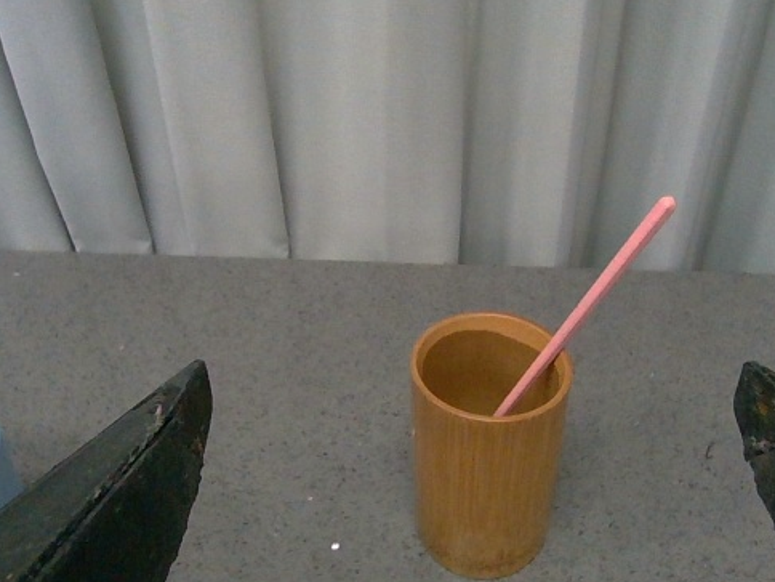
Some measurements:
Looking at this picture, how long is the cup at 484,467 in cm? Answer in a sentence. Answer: I'd guess 14.9 cm.
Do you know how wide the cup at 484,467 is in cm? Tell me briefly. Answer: Roughly 7.4 cm.
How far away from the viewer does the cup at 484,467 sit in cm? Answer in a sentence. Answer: I'd estimate 30.9 cm.
